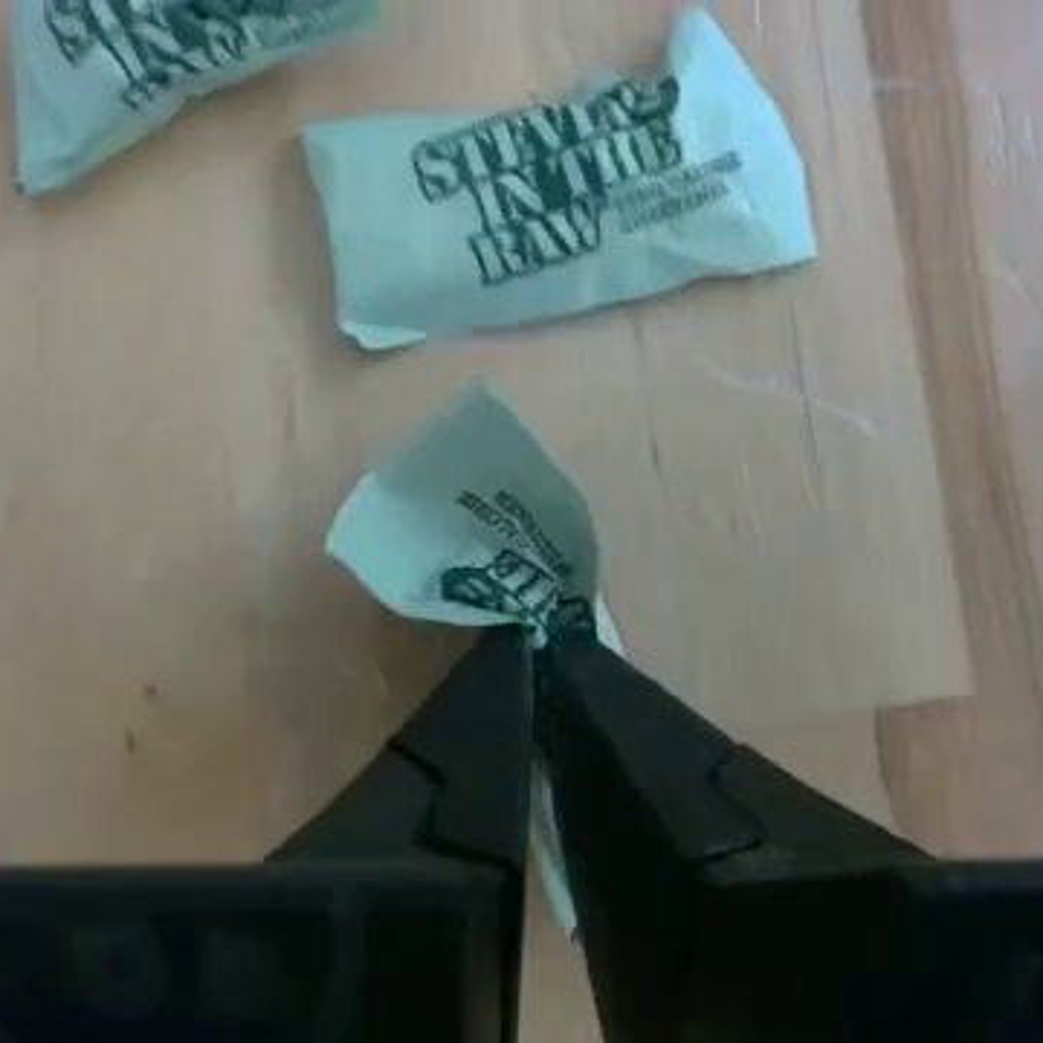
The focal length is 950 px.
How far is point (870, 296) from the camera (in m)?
0.119
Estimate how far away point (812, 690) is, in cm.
11.4
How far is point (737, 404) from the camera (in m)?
0.117
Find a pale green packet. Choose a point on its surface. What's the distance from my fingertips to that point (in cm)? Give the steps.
Where the fingertips would meet: at (557, 677), depth ~ 10.9 cm
Pale green packet: at (546, 212), depth ~ 11.3 cm
Forward = object depth - fingertip depth = 11.3 - 10.9 = 0.4 cm
Right of the fingertips ~ -0.1 cm
Down from the fingertips ~ -5.5 cm
Total distance = sqrt(forward**2 + right**2 + down**2) = sqrt(0.4**2 + (-0.1)**2 + (-5.5)**2) = 5.5 cm
